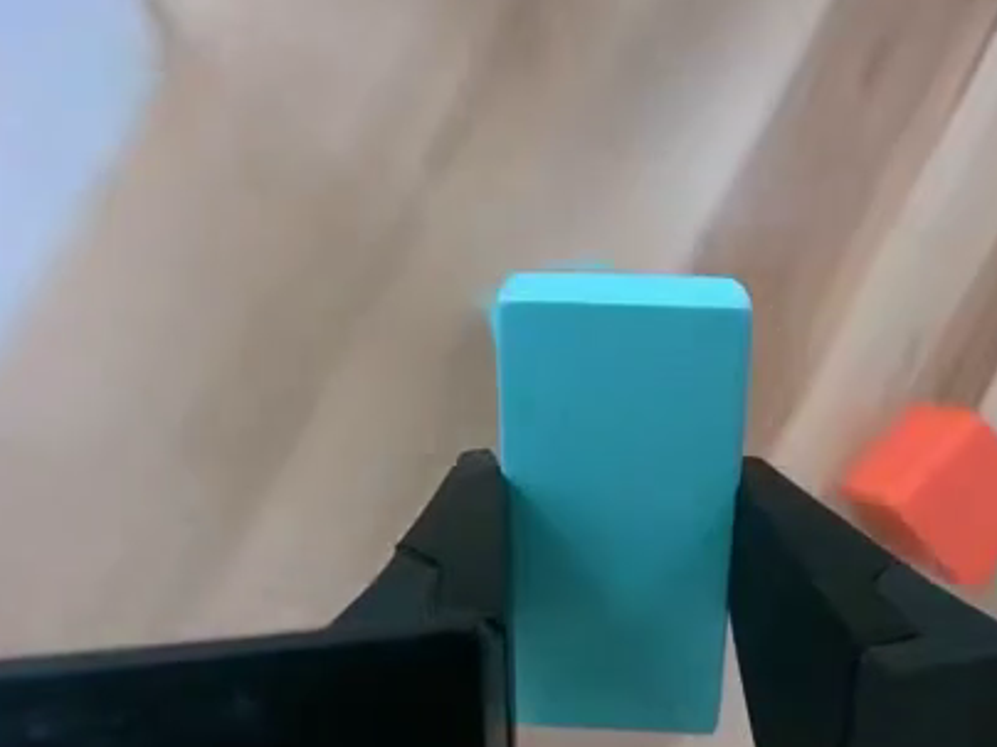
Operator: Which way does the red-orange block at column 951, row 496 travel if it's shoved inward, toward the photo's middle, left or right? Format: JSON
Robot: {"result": "left"}
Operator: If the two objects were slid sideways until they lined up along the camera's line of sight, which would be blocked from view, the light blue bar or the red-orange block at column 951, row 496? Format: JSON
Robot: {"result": "the red-orange block"}
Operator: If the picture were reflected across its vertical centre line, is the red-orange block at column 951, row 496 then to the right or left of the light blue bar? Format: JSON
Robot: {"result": "left"}
